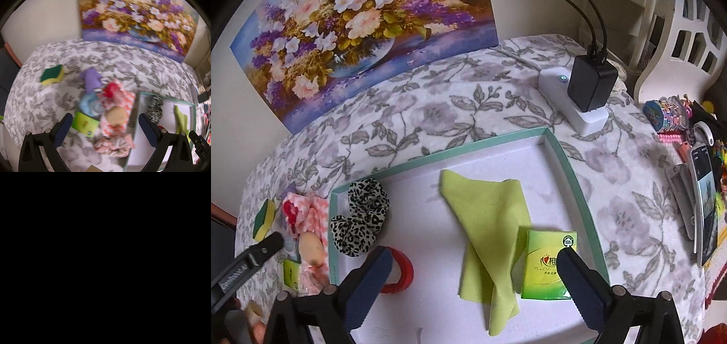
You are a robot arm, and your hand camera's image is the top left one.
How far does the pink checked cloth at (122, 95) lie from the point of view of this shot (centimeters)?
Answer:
18.4
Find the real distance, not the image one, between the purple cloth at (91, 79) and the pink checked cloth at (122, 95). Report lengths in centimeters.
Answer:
9.6
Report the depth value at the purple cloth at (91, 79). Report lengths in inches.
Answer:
8.6
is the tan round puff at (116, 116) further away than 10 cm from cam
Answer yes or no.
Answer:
yes
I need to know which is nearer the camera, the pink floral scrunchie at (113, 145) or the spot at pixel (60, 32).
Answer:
pink floral scrunchie at (113, 145)
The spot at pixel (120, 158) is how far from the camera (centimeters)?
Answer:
16.0
